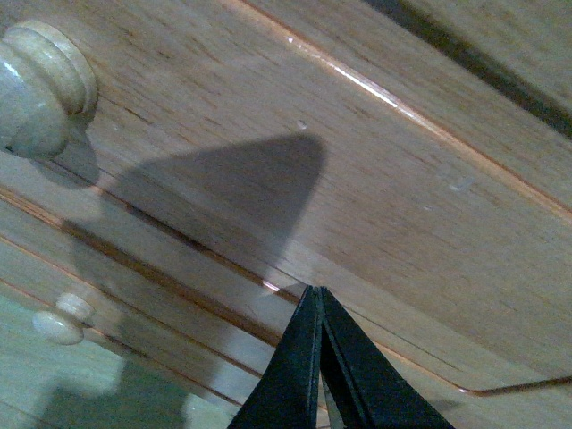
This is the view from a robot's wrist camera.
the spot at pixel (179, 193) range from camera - 89 mm
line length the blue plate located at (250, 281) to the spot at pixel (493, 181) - no blue plate in view
